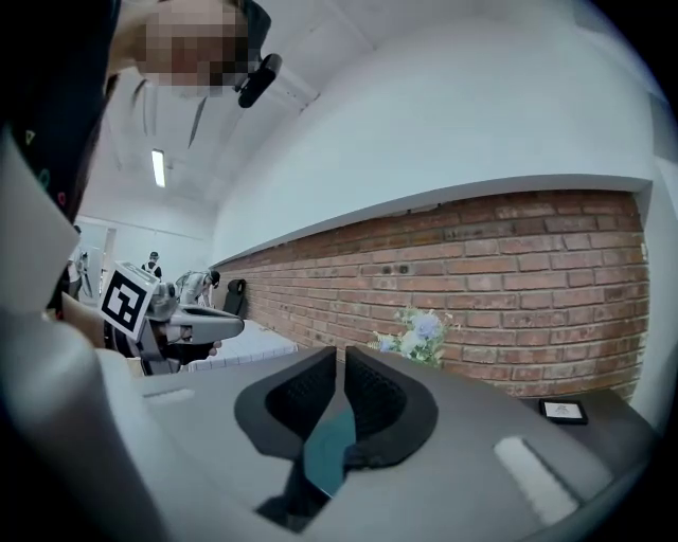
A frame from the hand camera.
> Check whether the distance from the camera to the point at column 292, row 222 exceeds 420mm.
Options: Yes | No
Yes
> Check whether the distance from the camera to the point at column 327, row 180 exceeds 500mm.
Options: Yes | No
Yes
> Check whether the distance from the camera to the point at column 211, row 253 exceeds 1000mm.
Options: Yes | No
Yes
> Check whether the distance from the camera to the point at column 214, row 238 exceeds 1000mm.
Options: Yes | No
Yes
